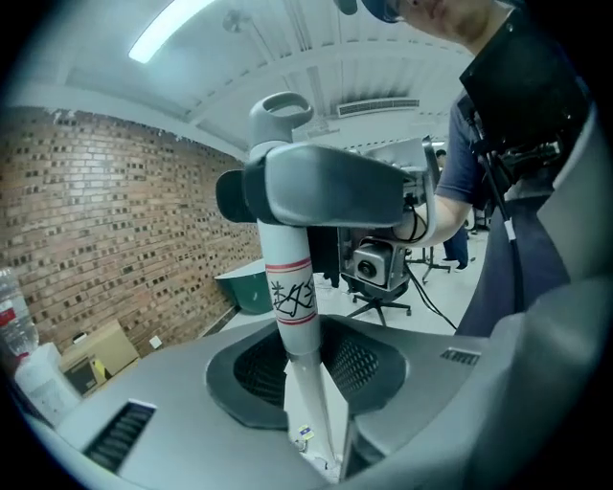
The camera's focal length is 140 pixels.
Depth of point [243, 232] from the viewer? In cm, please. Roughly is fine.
241 cm

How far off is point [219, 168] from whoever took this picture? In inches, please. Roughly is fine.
78 in

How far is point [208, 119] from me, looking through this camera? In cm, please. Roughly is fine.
161 cm

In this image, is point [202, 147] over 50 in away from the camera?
yes

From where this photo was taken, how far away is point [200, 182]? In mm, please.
1616 mm

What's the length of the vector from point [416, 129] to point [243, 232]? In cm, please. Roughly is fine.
412 cm

